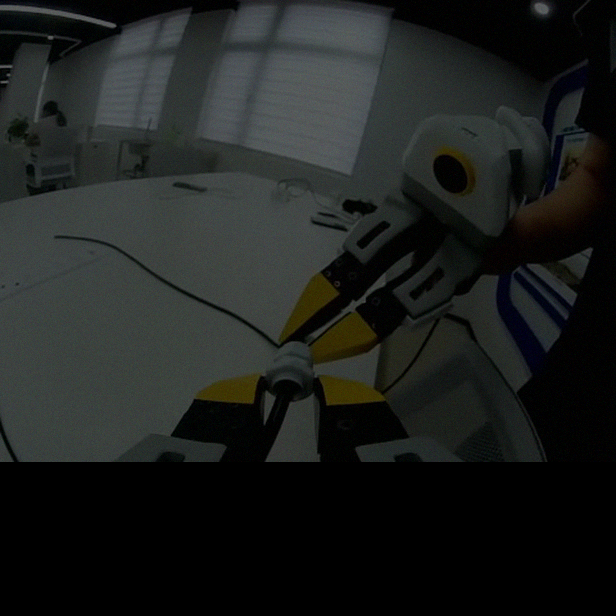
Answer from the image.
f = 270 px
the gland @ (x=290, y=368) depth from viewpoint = 10.3 cm.
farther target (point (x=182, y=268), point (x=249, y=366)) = Point (x=182, y=268).
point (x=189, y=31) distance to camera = 261.6 cm.
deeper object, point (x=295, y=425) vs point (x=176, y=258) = Point (x=176, y=258).
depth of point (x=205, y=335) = 36.6 cm.
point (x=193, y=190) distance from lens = 118.2 cm.
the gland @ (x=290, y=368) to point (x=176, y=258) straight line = 53.8 cm.
